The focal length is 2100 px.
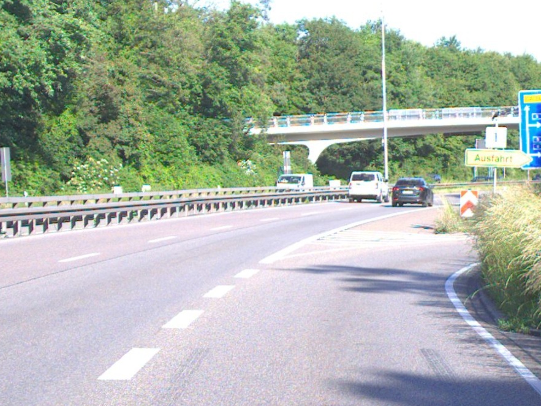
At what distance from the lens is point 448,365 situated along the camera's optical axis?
17457 mm

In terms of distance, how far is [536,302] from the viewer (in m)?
22.9

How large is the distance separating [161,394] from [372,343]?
5048 mm

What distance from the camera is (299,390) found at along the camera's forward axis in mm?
15322

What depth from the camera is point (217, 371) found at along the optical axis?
16.7m

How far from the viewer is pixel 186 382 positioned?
15847 mm

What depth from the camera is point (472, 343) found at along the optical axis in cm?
1965

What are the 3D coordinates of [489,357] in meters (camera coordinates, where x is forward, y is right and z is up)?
(18.15, 1.89, -1.33)

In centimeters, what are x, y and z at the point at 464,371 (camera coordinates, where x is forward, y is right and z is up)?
(1678, 155, -134)

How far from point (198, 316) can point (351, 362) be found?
5789 mm

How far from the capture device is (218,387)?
50.9 ft

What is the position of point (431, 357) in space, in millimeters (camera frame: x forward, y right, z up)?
(18121, 1392, -1323)

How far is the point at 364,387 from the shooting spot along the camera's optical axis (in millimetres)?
15576

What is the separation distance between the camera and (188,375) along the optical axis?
16.4m
